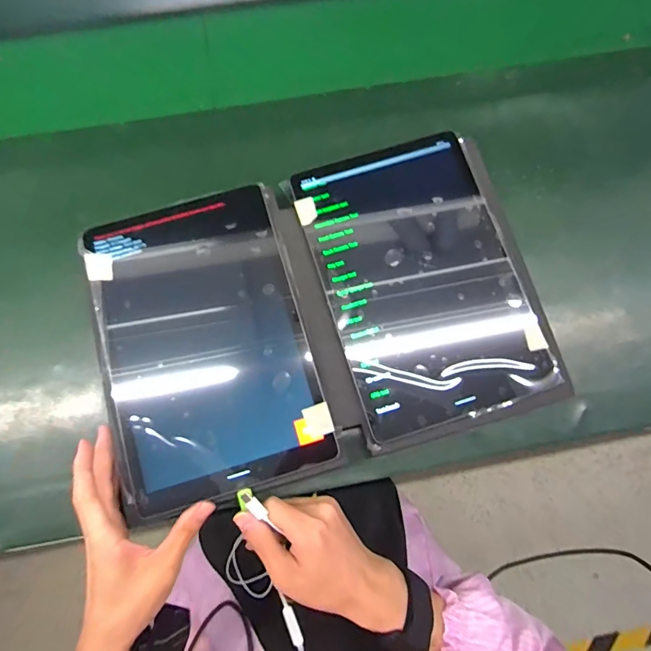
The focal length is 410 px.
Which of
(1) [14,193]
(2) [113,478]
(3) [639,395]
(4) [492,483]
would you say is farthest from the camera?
(4) [492,483]

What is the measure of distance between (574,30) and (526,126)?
0.498 ft

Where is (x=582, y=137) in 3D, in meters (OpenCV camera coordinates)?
(0.274, -0.200, 0.432)

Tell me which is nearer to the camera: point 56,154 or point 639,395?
point 639,395

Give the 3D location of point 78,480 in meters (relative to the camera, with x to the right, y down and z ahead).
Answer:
(-0.179, 0.112, 0.294)

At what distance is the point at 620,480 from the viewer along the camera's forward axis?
3.457 feet

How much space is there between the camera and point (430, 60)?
19.29 inches

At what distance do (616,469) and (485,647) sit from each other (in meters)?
0.965

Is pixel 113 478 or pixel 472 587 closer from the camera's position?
pixel 113 478

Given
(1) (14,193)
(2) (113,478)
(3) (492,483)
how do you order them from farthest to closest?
(3) (492,483) > (1) (14,193) > (2) (113,478)

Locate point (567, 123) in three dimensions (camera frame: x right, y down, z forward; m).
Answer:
(0.256, -0.214, 0.430)

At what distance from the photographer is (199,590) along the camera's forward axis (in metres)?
0.469

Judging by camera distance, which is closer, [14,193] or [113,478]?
[113,478]

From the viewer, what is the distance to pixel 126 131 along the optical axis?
42.4 centimetres

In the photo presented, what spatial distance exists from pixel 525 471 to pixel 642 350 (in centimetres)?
79.1

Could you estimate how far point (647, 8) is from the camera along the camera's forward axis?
18.39 inches

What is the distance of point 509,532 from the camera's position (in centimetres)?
96.9

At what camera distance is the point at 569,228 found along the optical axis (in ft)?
1.367

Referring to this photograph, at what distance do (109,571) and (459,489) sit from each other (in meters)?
0.961

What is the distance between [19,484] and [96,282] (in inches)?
7.49

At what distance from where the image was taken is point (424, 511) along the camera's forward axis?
3.298 feet

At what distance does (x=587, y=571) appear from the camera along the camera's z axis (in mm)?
992

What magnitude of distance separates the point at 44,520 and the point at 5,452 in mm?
71
